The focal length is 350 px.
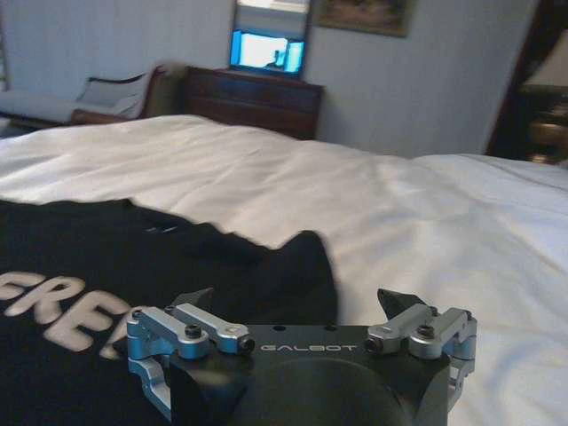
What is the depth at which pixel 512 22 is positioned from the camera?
284.6 centimetres

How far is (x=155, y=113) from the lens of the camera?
2873mm

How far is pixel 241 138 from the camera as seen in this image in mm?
1142

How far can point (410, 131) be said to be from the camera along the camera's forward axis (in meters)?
3.23

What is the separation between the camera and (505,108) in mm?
2952

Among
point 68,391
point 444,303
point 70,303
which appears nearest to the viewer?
point 68,391

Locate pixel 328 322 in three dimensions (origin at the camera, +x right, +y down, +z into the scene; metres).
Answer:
(0.043, 0.094, 0.307)

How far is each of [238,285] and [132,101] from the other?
2963 mm

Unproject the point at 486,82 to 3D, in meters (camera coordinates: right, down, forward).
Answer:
(1.804, -1.160, 3.010)

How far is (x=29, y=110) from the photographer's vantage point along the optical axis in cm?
289.9

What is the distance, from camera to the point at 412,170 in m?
1.02

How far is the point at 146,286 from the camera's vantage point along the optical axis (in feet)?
1.04

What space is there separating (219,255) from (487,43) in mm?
3469

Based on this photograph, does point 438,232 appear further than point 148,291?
Yes

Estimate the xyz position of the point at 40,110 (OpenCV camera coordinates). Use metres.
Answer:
(-2.010, -0.884, 2.892)

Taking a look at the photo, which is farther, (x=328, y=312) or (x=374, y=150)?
(x=374, y=150)

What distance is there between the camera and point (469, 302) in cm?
39.8

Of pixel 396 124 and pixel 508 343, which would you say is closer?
pixel 508 343

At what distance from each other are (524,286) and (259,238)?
13.77 inches

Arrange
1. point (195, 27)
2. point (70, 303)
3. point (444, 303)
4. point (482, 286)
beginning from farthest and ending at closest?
point (195, 27), point (482, 286), point (444, 303), point (70, 303)

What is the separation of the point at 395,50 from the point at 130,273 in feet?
10.83

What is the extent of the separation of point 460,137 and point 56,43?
3.97 m

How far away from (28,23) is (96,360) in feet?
14.25
